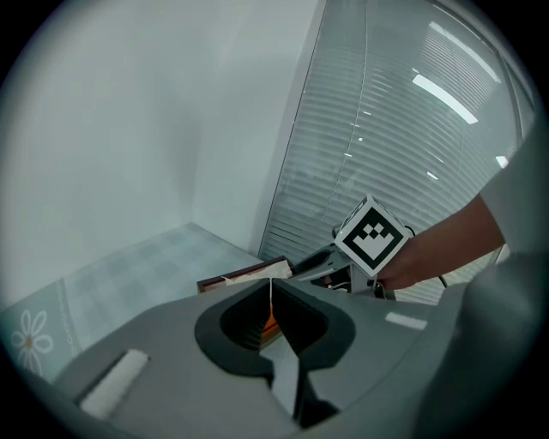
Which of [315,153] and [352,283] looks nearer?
[352,283]

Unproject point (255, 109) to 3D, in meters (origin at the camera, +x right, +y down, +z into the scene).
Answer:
(-0.056, -0.311, 0.300)

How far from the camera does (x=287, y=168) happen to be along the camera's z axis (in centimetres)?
35.0

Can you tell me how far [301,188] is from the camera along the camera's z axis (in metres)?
0.354

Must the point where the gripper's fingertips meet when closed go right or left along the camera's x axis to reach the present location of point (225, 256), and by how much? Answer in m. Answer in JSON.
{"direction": "left", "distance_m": 0.159}

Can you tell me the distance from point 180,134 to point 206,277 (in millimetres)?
421

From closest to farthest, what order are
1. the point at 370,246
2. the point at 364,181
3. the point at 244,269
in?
the point at 370,246, the point at 244,269, the point at 364,181

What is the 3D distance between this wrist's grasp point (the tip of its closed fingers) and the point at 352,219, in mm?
96

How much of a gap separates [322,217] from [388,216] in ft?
0.812

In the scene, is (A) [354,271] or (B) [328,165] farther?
(B) [328,165]

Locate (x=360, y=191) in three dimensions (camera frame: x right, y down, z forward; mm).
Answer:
(228, -73, 304)

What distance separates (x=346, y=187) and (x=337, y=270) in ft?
0.800

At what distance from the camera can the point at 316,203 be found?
0.352 m

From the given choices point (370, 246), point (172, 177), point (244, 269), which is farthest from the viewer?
point (172, 177)

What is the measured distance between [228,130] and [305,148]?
0.239 meters

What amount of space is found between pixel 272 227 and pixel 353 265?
0.298 meters

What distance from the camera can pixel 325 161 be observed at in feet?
1.030

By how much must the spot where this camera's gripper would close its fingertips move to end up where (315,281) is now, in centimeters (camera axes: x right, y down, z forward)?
(5.2, 4.1, 6.8)

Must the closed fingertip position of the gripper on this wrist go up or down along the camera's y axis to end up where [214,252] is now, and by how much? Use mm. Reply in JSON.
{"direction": "down", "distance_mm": 51}

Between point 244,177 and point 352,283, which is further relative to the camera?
point 244,177

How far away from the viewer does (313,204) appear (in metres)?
0.355

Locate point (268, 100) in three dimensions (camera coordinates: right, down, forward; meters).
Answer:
(-0.016, -0.327, 0.284)

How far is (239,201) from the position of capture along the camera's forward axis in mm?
392

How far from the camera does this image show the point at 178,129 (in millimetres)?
289

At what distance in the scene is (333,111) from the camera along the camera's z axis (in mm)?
267

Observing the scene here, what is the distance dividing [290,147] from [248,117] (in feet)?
0.502

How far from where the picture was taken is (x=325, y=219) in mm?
356
